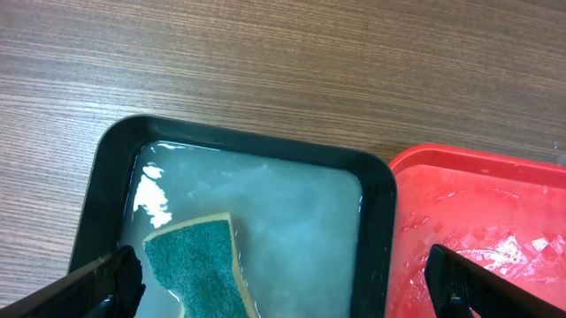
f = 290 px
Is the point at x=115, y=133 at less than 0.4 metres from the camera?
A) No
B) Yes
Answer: B) Yes
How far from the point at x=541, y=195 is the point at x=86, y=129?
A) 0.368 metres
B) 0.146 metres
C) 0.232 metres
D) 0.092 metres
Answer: A) 0.368 metres
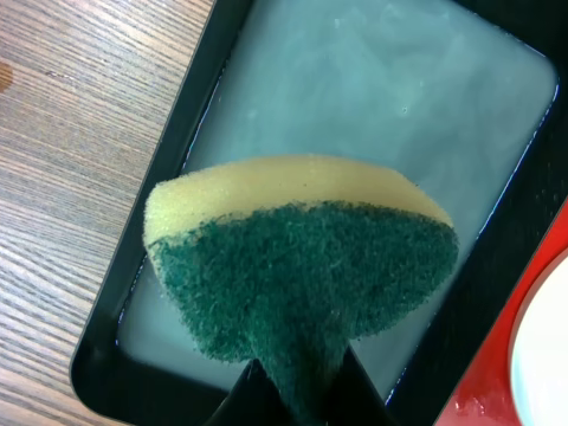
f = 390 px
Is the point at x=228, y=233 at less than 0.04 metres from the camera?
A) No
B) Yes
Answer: A) No
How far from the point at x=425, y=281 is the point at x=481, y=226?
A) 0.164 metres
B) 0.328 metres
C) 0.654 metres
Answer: A) 0.164 metres
